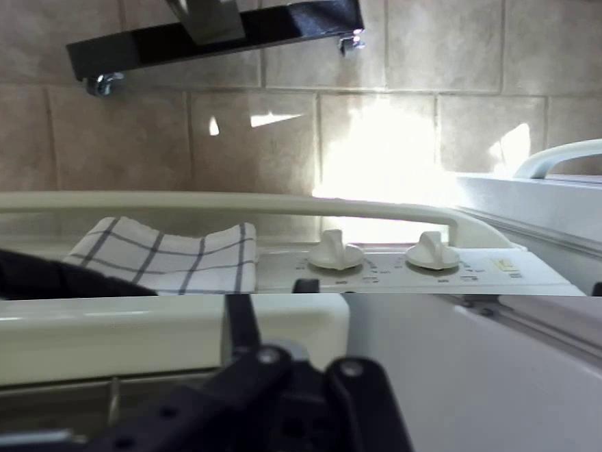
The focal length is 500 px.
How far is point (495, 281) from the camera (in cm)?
43.7
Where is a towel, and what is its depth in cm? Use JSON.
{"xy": [175, 264], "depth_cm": 41.9}
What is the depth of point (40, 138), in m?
1.149
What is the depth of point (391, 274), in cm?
43.9
